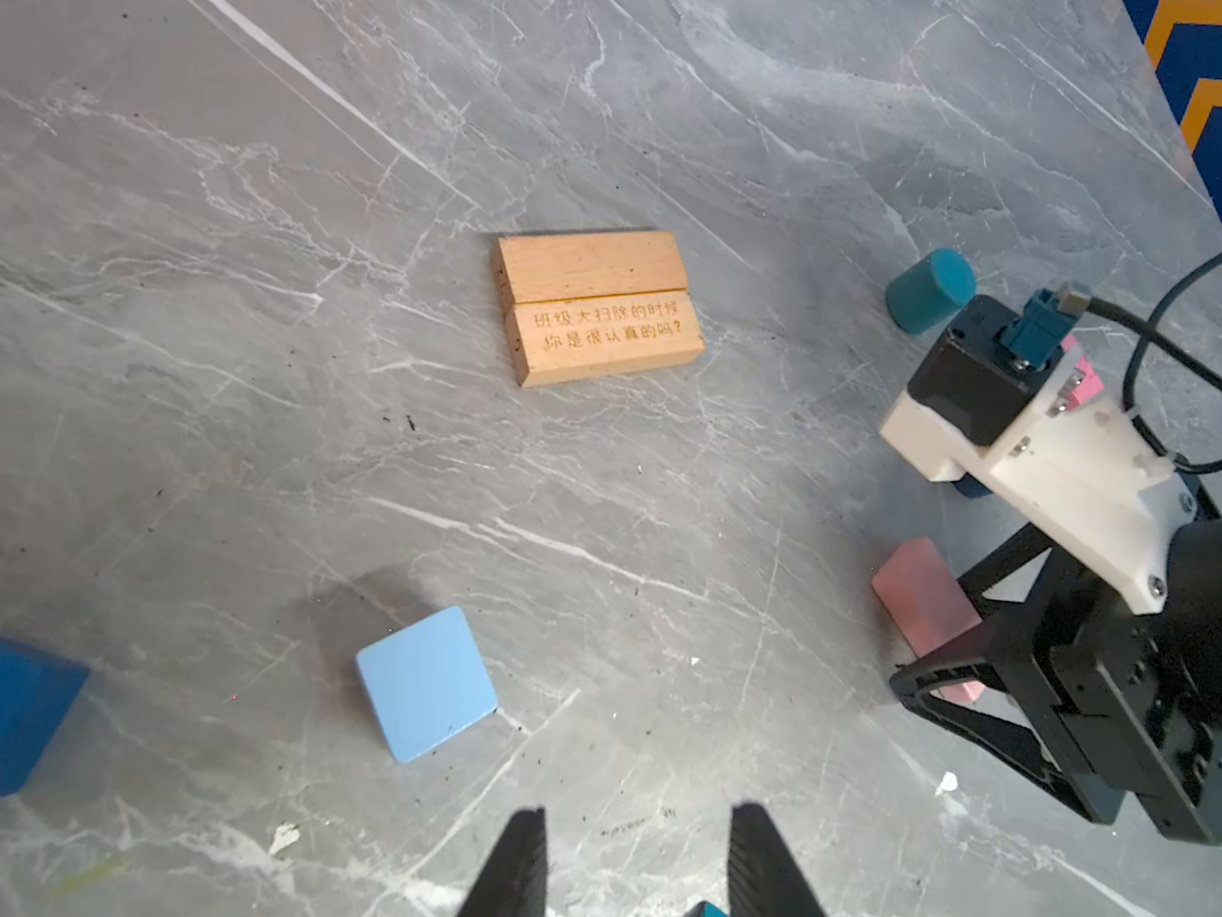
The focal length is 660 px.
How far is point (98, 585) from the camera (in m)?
0.179
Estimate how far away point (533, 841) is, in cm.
8.5
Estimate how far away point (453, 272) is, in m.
0.245
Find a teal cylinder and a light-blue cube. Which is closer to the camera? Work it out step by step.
Teal cylinder: pixel (936, 287), depth: about 31.4 cm
Light-blue cube: pixel (424, 672), depth: about 17.8 cm
Depths: 17.8 < 31.4
Closer to the camera: light-blue cube
